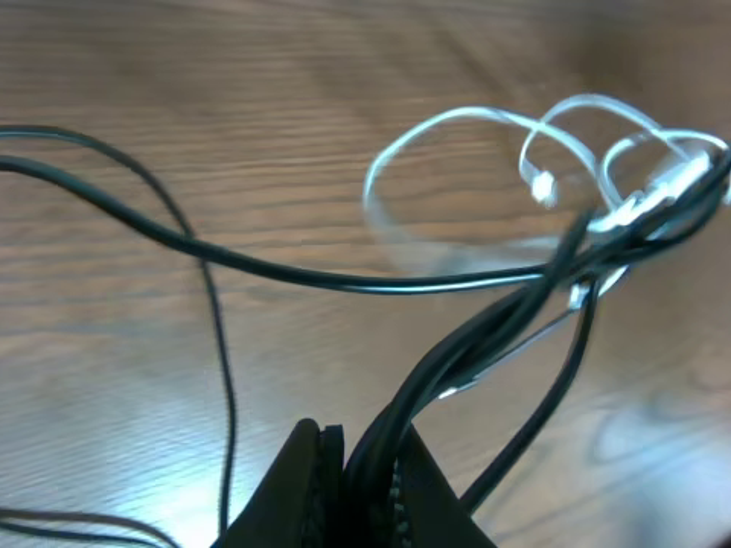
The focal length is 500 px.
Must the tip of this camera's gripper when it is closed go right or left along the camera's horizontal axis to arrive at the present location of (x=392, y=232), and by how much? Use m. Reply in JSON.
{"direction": "right", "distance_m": 0.023}

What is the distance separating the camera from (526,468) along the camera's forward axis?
1.398 feet

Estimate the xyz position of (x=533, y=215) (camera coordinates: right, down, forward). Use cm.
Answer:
(14.9, -5.2, 44.2)

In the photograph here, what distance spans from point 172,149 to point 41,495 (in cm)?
21.0

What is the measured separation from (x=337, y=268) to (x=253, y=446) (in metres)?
0.13

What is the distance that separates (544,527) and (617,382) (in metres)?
0.15

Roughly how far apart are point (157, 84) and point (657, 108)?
50.2 cm

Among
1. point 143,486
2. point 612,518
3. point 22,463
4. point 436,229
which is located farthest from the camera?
point 612,518

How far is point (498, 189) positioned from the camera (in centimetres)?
42.5

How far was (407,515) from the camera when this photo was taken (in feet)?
0.21

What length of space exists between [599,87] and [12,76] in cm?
48.7

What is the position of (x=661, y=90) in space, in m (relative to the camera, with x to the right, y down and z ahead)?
(0.321, -0.199, 0.540)

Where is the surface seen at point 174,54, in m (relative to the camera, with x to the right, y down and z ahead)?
(-0.119, -0.137, 0.305)

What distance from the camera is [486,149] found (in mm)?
420

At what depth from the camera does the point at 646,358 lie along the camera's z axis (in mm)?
508

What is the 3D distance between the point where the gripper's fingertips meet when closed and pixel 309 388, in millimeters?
249

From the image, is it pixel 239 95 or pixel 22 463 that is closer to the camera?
pixel 22 463

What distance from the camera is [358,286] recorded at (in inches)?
14.05

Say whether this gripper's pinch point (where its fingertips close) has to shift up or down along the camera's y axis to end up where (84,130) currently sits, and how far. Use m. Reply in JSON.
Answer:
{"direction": "up", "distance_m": 0.117}

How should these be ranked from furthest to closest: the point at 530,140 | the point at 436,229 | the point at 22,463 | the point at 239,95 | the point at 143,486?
the point at 530,140
the point at 436,229
the point at 239,95
the point at 143,486
the point at 22,463

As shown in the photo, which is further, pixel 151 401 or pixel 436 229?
pixel 436 229

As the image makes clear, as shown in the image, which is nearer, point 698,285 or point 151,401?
point 151,401

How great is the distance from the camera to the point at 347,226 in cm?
35.6

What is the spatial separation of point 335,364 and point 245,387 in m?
0.06

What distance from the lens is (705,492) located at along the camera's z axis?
0.55m

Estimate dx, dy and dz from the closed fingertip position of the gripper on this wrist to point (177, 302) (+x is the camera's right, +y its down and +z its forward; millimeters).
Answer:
(-112, -17, 205)

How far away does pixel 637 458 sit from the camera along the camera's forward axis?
0.49 meters
